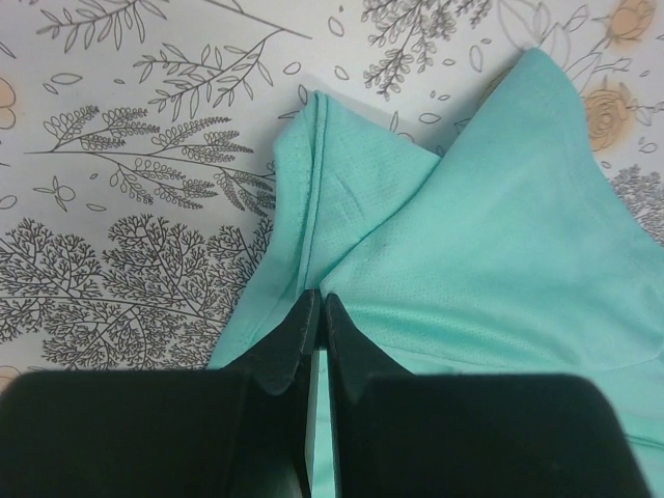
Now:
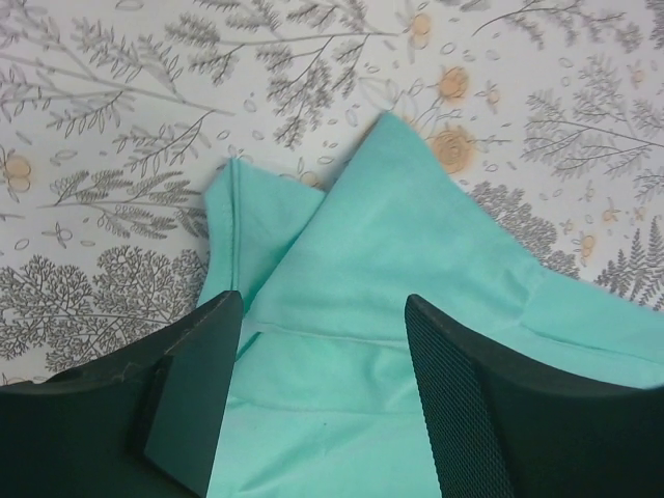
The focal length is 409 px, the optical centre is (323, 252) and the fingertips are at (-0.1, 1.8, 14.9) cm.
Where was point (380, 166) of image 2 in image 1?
[517, 128]
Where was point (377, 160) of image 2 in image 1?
[514, 119]
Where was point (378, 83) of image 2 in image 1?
[524, 7]
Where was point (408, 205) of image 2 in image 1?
[540, 190]
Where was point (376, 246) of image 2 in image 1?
[487, 243]
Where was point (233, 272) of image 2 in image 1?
[301, 259]
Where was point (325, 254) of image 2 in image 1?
[422, 250]
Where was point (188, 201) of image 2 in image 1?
[235, 161]
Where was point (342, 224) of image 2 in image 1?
[452, 211]
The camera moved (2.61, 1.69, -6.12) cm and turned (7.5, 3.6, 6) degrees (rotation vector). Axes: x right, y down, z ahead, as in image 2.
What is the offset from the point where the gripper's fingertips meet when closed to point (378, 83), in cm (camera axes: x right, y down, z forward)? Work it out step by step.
In image 1: (524, 7)
Lens distortion: small
Without the rotation = (524, 7) rotated by (-7.5, -3.6, -6) degrees = (460, 64)
Parallax in x = 460 - 378 = 82 px
Pixels from centre = 460 - 323 = 137 px
Depth = (focal length * move right - pixels from centre * move ahead) / parallax = (409 * 2.61 - 137 * (-6.12)) / 82 = (1067.49 - (-838.44)) / 82 = 1905.93 / 82 = 23.2 cm
Right of the camera = (x - centre x) * depth / focal length = (378 - 323) * 23.2 / 409 = 3.1 cm
Down from the camera = (y - centre y) * depth / focal length = (83 - 252) * 23.2 / 409 = -9.6 cm
From the fingertips = (right, down, depth) - fingertips = (3.1, -9.6, 23.2) - (-0.1, 1.8, 14.9) = (3.2, -11.4, 8.3) cm
Between the fingers? no
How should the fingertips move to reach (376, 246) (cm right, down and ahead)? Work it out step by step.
In image 1: (487, 243)
Lens distortion: small
Without the rotation = (487, 243) rotated by (-7.5, -3.6, -6) degrees = (459, 281)
Parallax in x = 459 - 376 = 83 px
Pixels from centre = 459 - 323 = 136 px
Depth = (focal length * move right - pixels from centre * move ahead) / parallax = (409 * 2.61 - 136 * (-6.12)) / 83 = (1067.49 - (-832.32)) / 83 = 1899.81 / 83 = 22.9 cm
Right of the camera = (x - centre x) * depth / focal length = (376 - 323) * 22.9 / 409 = 3.0 cm
Down from the camera = (y - centre y) * depth / focal length = (246 - 252) * 22.9 / 409 = -0.3 cm
From the fingertips = (right, down, depth) - fingertips = (3.0, -0.3, 22.9) - (-0.1, 1.8, 14.9) = (3.1, -2.1, 8.0) cm
Between the fingers? no
